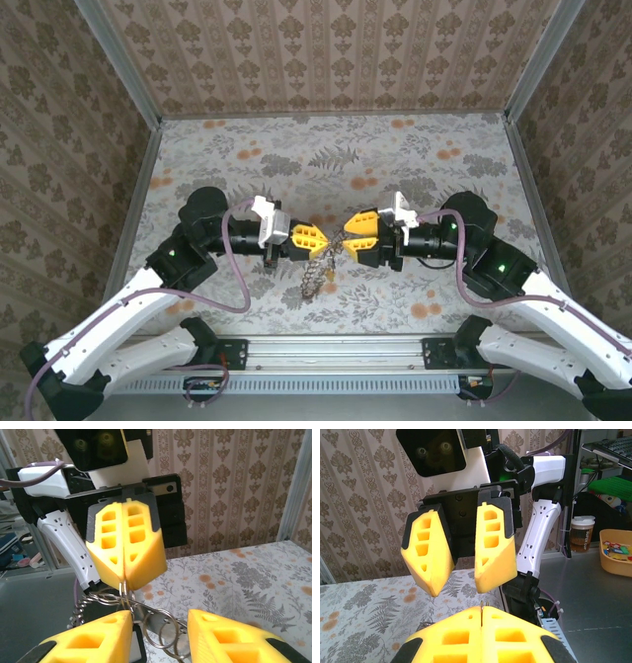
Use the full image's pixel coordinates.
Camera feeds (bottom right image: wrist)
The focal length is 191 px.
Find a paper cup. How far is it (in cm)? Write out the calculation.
Location: (582, 532)
Opposite edges: (580, 551), (583, 515)
Apparent span = √((583 - 580)² + (551 - 515)²) = 36 px
Actual span ≈ 14.4 cm
Depth = focal length · actual span / apparent span = 191 · 14.4 / 36 = 76.4 cm
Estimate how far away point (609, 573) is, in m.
0.653
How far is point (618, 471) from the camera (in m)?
0.713
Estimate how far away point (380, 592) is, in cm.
68.8
